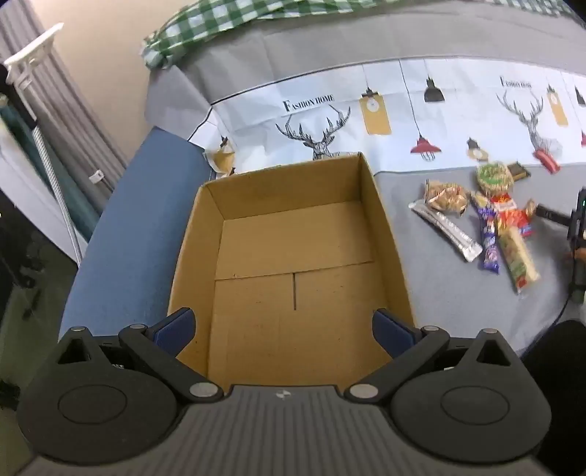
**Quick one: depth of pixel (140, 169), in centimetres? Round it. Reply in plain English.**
The distance between the lens and pixel (140, 169) is 48 cm.

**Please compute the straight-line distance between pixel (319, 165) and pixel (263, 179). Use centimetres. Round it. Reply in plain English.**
As the crow flies, pixel (319, 165) to pixel (263, 179) is 9 cm.

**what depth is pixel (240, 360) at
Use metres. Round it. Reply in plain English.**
Seen from the camera, pixel (240, 360) lies at a depth of 0.35 m.

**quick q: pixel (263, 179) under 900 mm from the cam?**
Yes

